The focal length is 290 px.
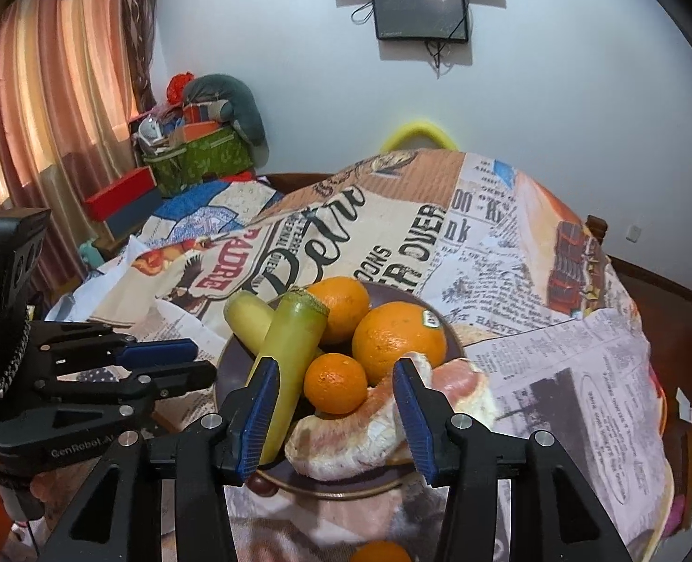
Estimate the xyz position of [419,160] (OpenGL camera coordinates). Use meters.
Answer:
(0.142, 0.230, -0.511)

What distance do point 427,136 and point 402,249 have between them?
109.8 centimetres

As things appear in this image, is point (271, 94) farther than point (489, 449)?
Yes

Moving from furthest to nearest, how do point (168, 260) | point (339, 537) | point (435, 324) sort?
point (168, 260) > point (435, 324) > point (339, 537)

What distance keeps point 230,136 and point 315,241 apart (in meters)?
1.417

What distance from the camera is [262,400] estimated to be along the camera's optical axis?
0.291ft

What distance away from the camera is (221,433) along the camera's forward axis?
68mm

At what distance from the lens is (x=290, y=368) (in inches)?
6.29

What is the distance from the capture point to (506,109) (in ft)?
3.199

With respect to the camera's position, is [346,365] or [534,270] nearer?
[346,365]

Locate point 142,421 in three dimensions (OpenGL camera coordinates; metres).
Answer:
(-0.091, -0.062, -0.095)

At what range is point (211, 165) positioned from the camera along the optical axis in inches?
53.18

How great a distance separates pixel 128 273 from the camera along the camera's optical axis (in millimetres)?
366

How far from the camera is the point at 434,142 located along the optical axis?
1210 mm

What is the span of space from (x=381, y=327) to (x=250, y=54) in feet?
5.670

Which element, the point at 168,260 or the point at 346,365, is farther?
the point at 168,260

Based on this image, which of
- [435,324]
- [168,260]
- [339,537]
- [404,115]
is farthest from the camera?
[404,115]

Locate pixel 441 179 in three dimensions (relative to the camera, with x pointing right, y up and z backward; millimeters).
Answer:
(166, 177, -466)

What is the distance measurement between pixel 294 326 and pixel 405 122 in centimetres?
134.8

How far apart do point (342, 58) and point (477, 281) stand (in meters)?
1.336

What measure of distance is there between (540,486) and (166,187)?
184.6 centimetres

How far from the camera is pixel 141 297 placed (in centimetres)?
33.2

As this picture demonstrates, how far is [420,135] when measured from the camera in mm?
1215
